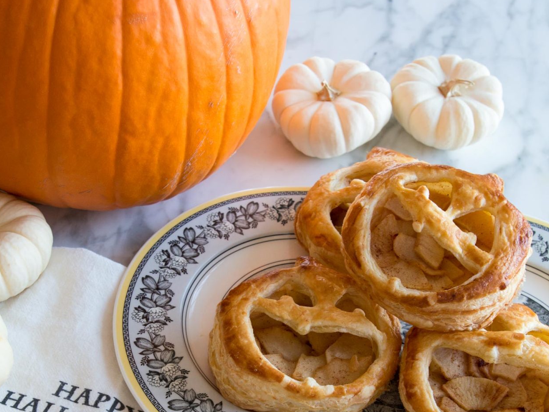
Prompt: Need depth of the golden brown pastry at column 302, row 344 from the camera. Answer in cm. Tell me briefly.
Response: The depth of the golden brown pastry at column 302, row 344 is 62.2 centimetres.

